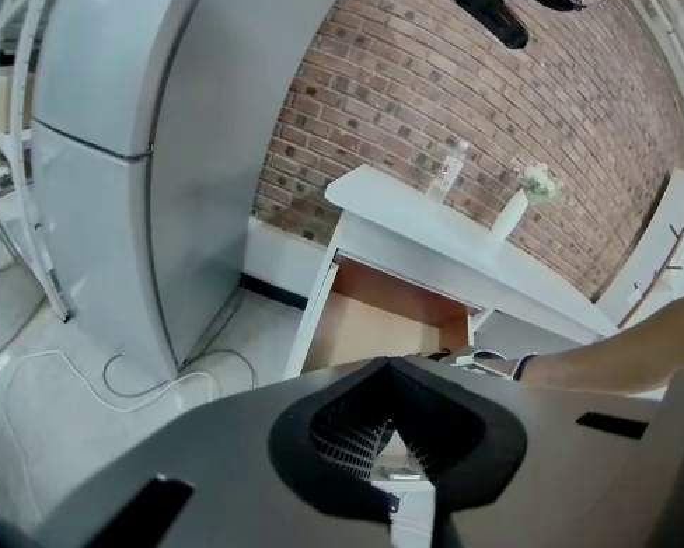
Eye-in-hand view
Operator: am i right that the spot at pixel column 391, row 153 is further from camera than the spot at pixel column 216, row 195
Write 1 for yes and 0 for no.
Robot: 1
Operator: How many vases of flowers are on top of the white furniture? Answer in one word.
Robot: One
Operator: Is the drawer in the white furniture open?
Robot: Yes, the drawer is open.
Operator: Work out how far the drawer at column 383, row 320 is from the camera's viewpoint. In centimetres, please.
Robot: 42.2 centimeters.
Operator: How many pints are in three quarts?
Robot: There are six pints in three quarts.
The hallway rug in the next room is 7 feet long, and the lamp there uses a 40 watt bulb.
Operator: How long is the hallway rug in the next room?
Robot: The hallway rug is 7 feet long.
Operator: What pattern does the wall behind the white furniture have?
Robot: A brick pattern.
